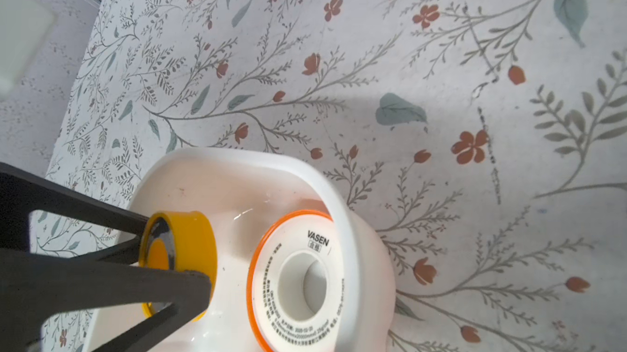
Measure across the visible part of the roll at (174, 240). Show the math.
Real span ≈ 4.0 cm
Edge pixels: (144, 228), (216, 258)
Span in the image = √((216 − 144)² + (258 − 228)²) = 78 px
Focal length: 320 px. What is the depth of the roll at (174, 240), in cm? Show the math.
Distance from the camera = focal length × real span / span in the image = 320 × 4.0 / 78 = 16.4 cm
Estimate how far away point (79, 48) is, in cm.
56.5
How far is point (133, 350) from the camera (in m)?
0.122
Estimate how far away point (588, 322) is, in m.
0.117
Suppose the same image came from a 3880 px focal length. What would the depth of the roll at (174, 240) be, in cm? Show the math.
Distance from the camera = focal length × real span / span in the image = 3880 × 4.0 / 78 = 199.0 cm
